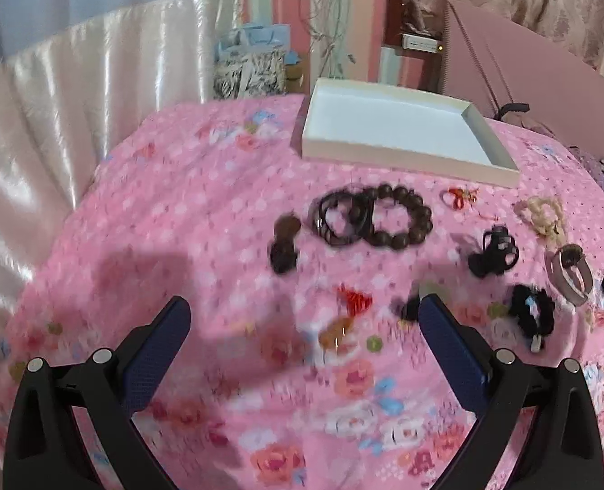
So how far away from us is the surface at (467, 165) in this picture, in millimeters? 319 mm.
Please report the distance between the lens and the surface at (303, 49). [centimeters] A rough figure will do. 91 cm.
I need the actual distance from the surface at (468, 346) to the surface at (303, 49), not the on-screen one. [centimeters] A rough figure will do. 117 cm.
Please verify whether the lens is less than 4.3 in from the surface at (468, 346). Yep.
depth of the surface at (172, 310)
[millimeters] 93 mm.
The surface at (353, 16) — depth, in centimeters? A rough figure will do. 78 cm.
